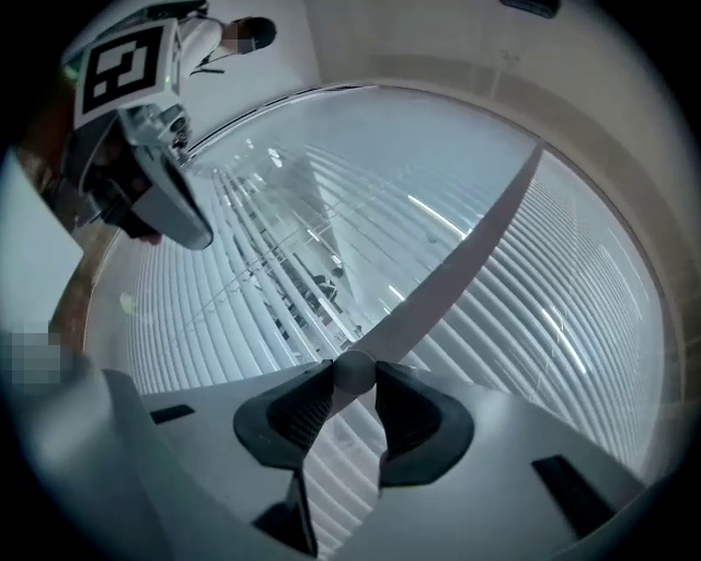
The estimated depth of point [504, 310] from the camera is 12.7 cm.
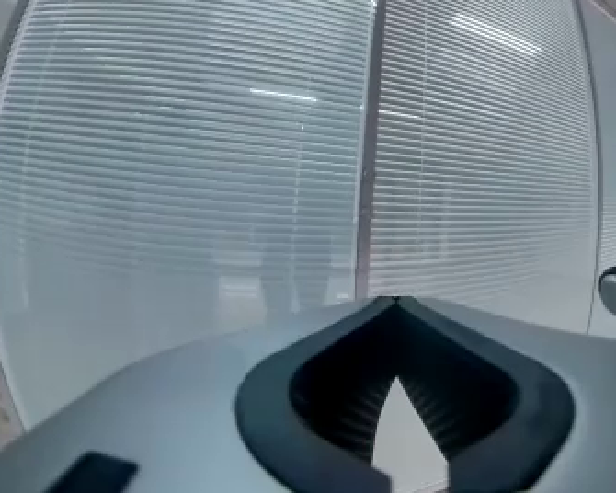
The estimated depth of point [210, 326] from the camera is 71.2 cm.
